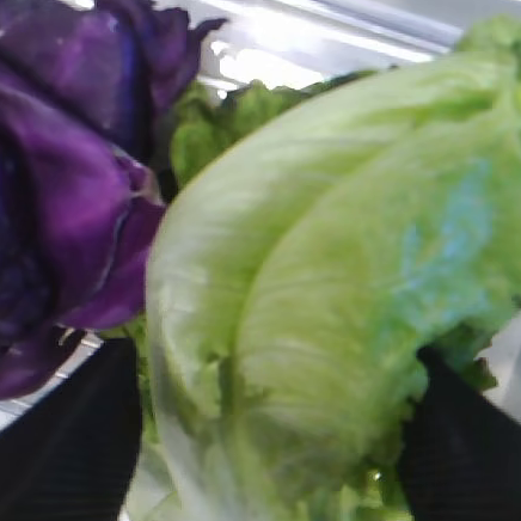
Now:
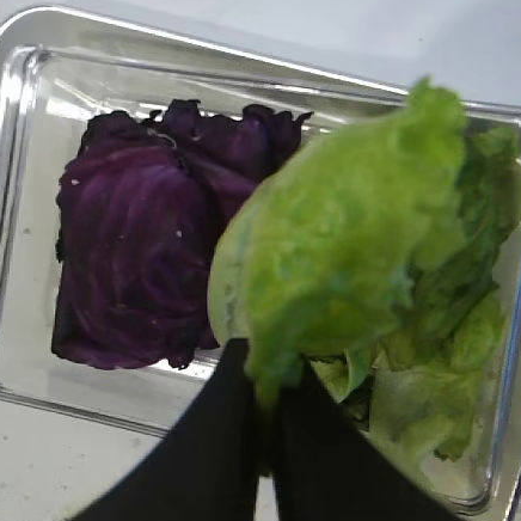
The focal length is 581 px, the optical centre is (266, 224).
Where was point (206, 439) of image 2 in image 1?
on the gripper
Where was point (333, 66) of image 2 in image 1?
out of view
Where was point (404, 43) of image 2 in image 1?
out of view
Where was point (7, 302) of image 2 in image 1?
out of view
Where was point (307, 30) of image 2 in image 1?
out of view
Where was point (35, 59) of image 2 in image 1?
out of view
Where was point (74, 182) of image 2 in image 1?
out of view
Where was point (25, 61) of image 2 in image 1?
out of view
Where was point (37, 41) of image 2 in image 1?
out of view
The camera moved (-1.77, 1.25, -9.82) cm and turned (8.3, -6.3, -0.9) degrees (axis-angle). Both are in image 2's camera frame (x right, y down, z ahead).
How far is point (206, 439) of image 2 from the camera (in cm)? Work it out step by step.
Same point in image 1: it moves with the camera, so can't triangulate
Depth ~ 8.1 cm
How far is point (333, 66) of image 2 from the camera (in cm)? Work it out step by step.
Same point in image 1: out of view, so can't triangulate
Depth ~ 25.0 cm
